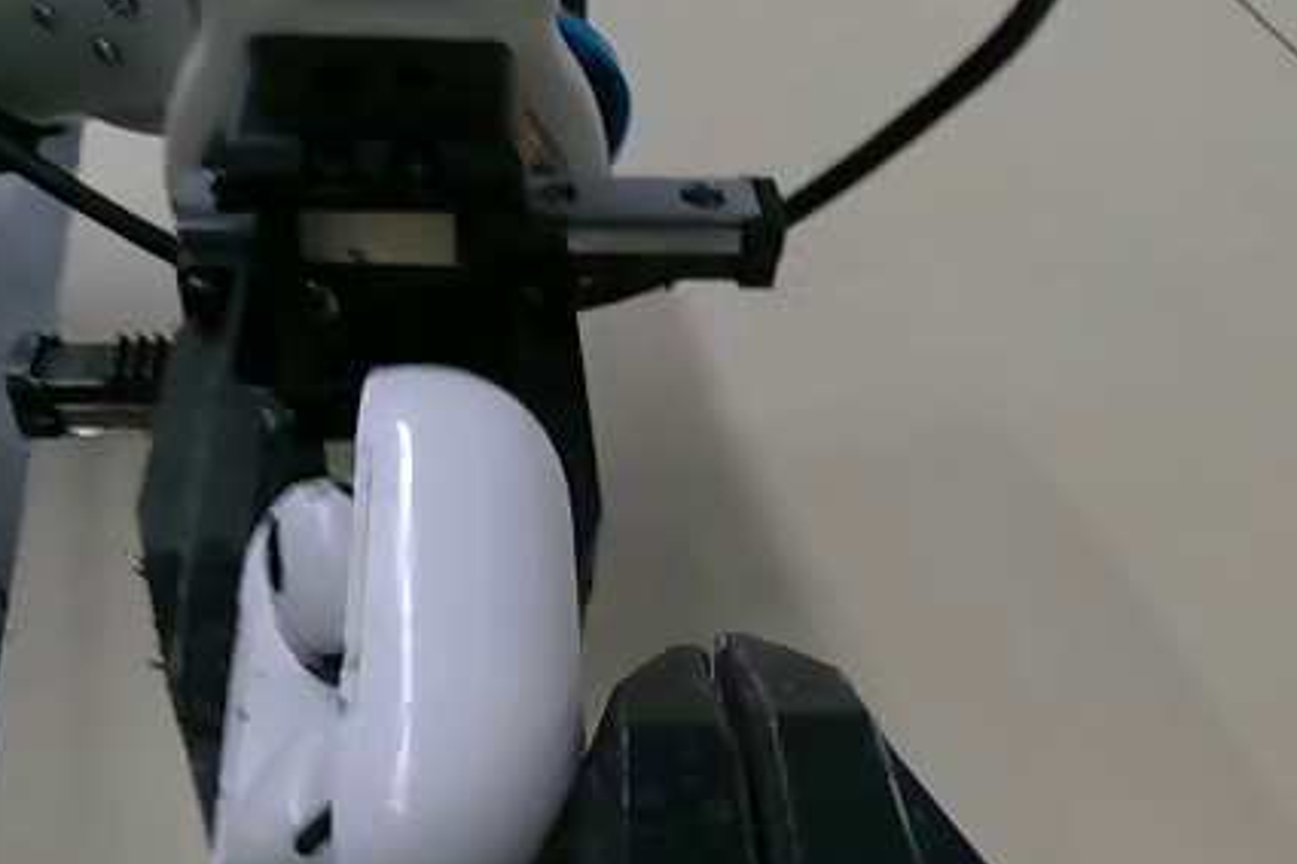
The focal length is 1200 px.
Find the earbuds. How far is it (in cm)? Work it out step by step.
Location: (297, 572)
Edge pixels: (300, 660), (314, 480)
Span in the image = sqrt((314 - 300)^2 + (660 - 480)^2) = 181 px
Physical span: about 1.4 cm
Depth = focal length * physical span / span in the image = 1200 * 1.4 / 181 = 9.3 cm
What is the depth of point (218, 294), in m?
0.143
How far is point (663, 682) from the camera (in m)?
0.081
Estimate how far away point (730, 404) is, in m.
0.300
